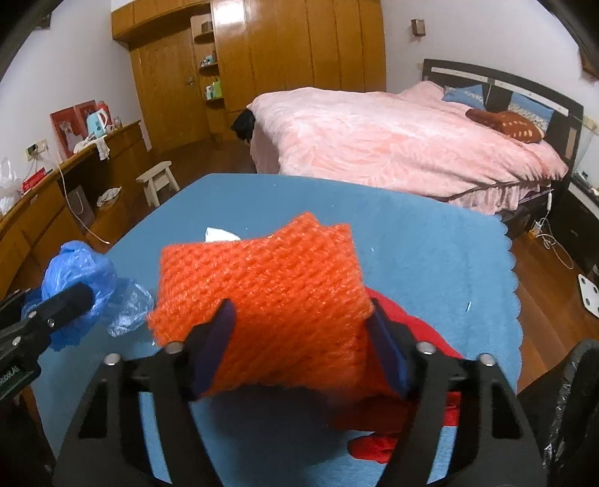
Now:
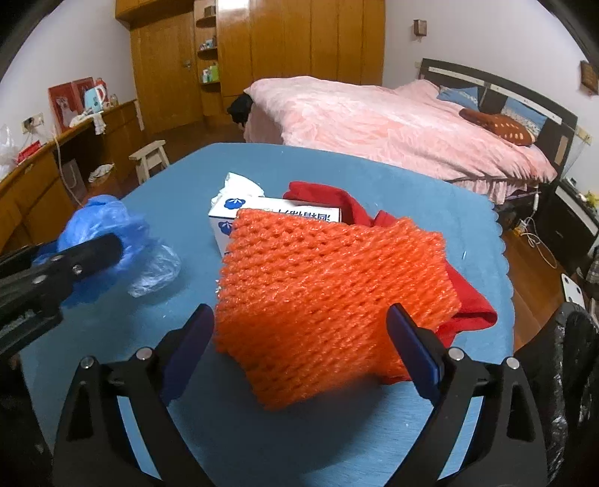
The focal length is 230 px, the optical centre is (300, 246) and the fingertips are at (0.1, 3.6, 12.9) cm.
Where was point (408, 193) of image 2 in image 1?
[411, 226]
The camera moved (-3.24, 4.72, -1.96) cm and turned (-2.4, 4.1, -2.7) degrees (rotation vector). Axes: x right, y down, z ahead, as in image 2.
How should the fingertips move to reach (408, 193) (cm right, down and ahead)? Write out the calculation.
In image 1: (411, 226)
Lens distortion: too large to triangulate
Depth: about 30.0 cm
Right of the camera: about 15.5 cm
Down from the camera: about -7.6 cm
Offset = (right, down, depth) - fingertips = (15.5, -7.6, 30.0) - (0.1, 3.6, 12.9) = (15.4, -11.2, 17.1) cm
Would the fingertips close on that exact spot? no
